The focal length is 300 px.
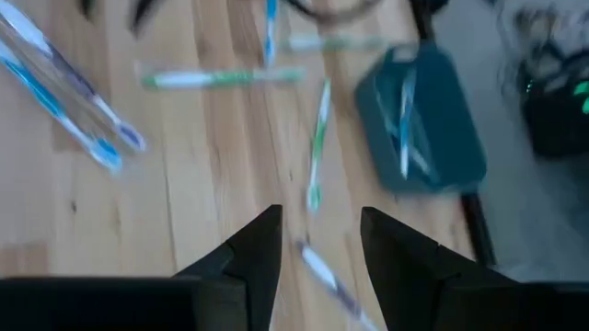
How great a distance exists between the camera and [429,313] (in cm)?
6.2

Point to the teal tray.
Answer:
(428, 119)

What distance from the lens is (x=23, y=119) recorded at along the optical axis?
0.826 feet

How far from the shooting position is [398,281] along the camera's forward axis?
7.5cm

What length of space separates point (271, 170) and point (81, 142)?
0.18 m

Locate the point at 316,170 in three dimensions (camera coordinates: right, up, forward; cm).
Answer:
(2.7, -0.5, 37.3)

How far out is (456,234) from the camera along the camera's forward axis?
18.66 inches

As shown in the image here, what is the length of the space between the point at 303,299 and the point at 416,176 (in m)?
0.25

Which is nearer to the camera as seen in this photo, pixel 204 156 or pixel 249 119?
pixel 204 156

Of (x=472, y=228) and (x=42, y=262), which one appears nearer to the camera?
(x=42, y=262)

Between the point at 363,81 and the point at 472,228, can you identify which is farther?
the point at 472,228

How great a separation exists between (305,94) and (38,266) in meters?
0.32

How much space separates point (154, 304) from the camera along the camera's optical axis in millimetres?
35

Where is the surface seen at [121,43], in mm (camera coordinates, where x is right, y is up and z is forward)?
(-177, 125, 303)

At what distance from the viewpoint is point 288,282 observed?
329 millimetres

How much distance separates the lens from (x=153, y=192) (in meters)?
0.29

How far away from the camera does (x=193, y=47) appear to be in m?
0.34

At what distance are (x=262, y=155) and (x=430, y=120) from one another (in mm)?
283
